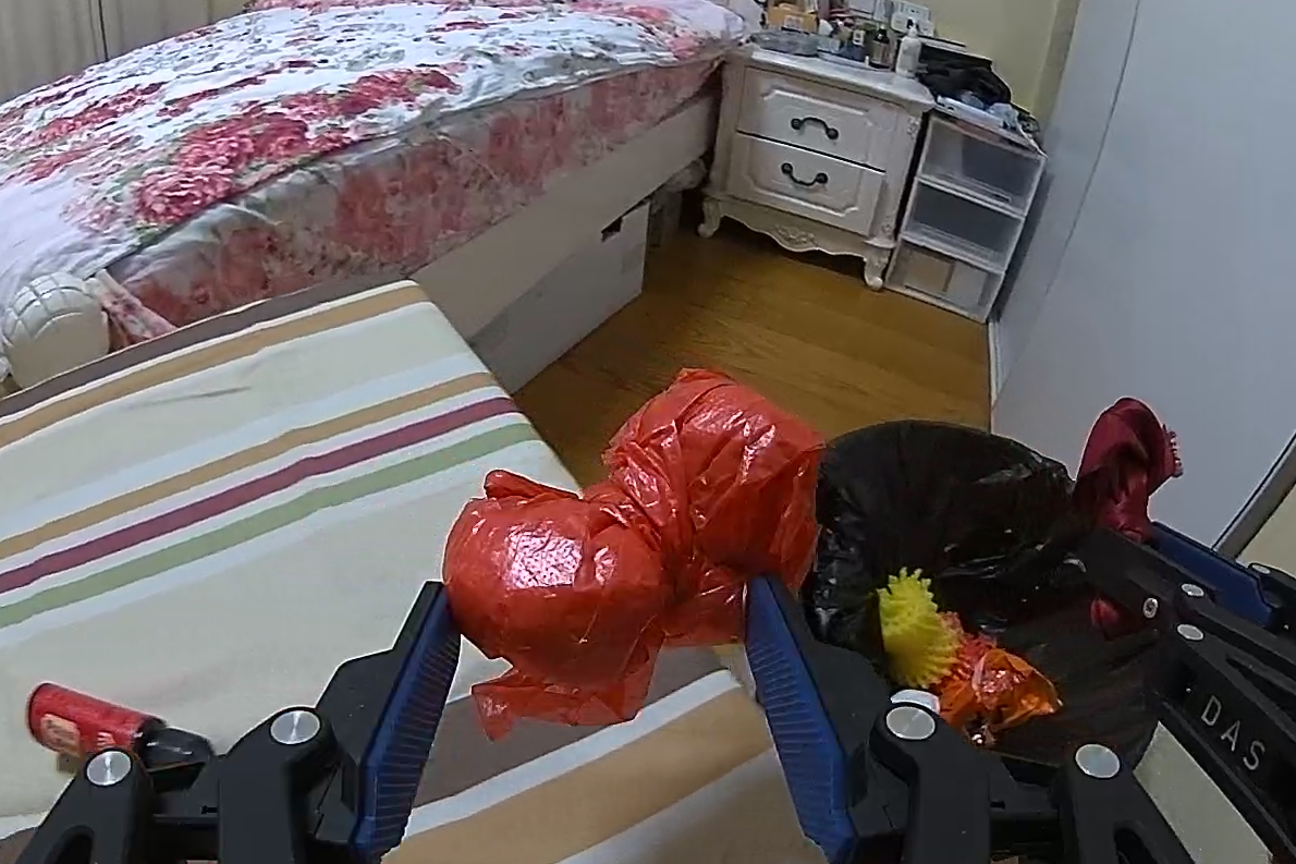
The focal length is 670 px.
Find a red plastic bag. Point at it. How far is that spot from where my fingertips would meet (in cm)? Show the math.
Where the fingertips would meet: pixel (599, 604), depth ≈ 13.1 cm
Red plastic bag: pixel (564, 585), depth ≈ 10.7 cm
Forward = object depth - fingertip depth = 10.7 - 13.1 = -2.4 cm
Right of the fingertips ≈ -0.6 cm
Down from the fingertips ≈ -0.9 cm
Total distance = sqrt(forward^2 + right^2 + down^2) = sqrt((-2.4)^2 + (-0.6)^2 + (-0.9)^2) = 2.6 cm
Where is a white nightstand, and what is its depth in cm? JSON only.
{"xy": [811, 158], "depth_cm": 155.8}
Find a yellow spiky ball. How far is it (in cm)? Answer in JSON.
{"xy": [920, 644], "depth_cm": 36.7}
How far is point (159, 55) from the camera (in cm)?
121.5
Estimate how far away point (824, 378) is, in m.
1.390
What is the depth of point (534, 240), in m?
1.068
